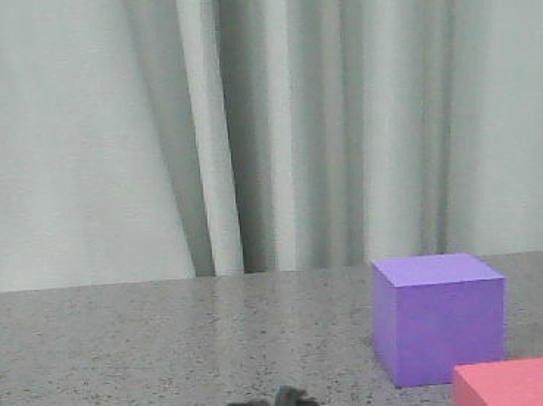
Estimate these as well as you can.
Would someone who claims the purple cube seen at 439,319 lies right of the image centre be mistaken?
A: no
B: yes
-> A
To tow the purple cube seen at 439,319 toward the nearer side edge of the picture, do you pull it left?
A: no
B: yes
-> A
